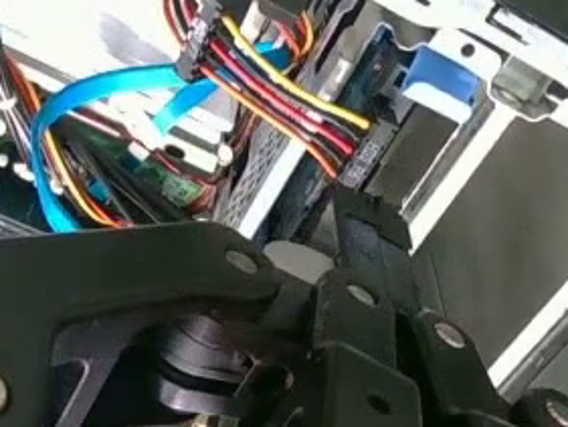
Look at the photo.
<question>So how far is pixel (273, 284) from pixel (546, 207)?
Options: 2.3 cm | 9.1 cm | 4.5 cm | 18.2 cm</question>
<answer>18.2 cm</answer>
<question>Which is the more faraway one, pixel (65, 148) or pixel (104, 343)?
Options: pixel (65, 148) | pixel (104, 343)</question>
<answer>pixel (65, 148)</answer>
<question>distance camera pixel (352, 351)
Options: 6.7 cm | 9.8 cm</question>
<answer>9.8 cm</answer>
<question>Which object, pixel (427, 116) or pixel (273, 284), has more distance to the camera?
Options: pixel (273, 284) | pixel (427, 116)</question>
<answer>pixel (427, 116)</answer>
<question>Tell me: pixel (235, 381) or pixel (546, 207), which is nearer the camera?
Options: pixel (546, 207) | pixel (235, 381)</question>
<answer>pixel (235, 381)</answer>
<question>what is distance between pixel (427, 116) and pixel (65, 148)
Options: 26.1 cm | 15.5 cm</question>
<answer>15.5 cm</answer>
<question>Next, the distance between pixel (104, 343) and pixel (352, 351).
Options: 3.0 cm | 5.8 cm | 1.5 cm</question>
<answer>3.0 cm</answer>
